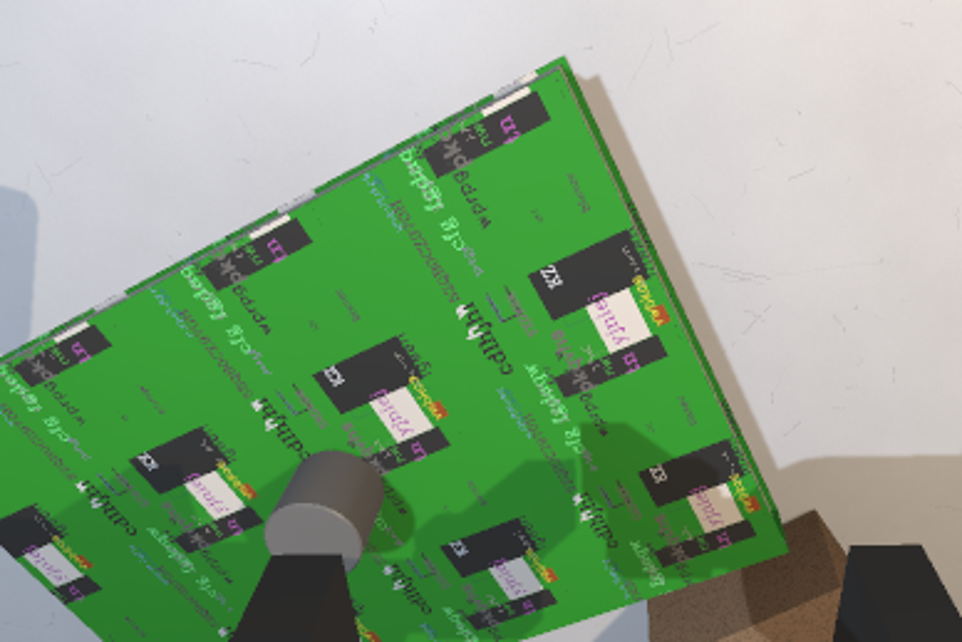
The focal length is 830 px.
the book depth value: 23.5 centimetres
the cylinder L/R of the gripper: left
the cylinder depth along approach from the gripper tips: 8.2 centimetres
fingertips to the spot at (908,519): 18.6 centimetres
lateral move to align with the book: left by 5.5 centimetres
